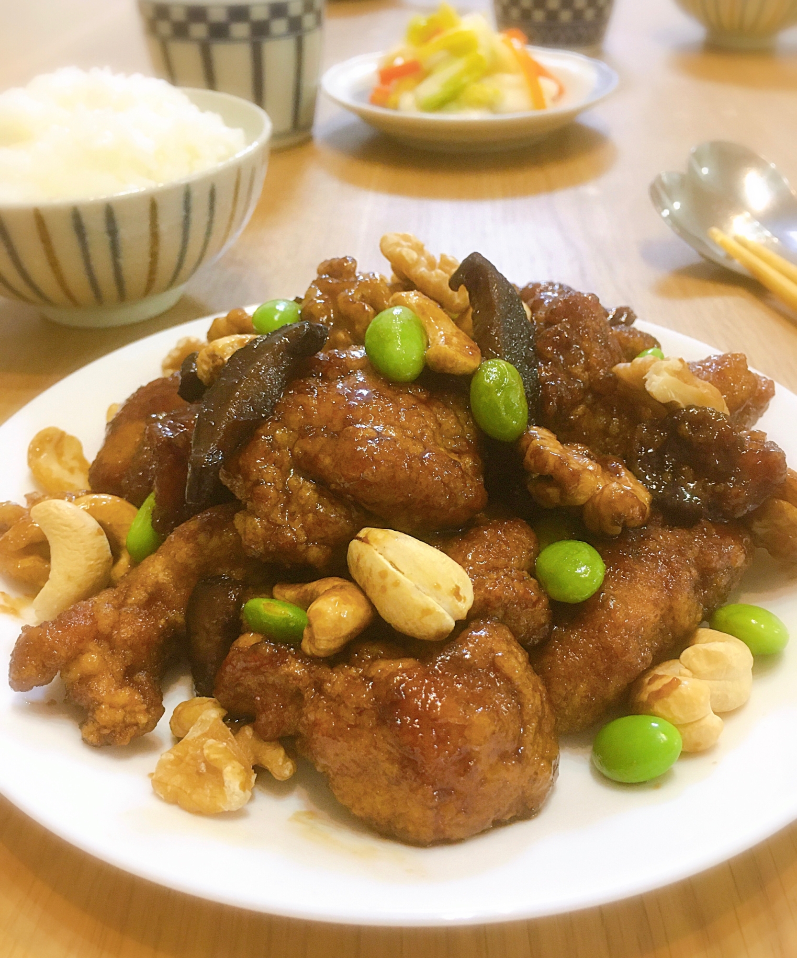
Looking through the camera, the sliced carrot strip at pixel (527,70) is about 47.5 centimetres away.
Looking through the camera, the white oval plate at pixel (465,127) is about 45.8 centimetres away.
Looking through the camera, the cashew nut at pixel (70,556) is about 22.1 centimetres away.
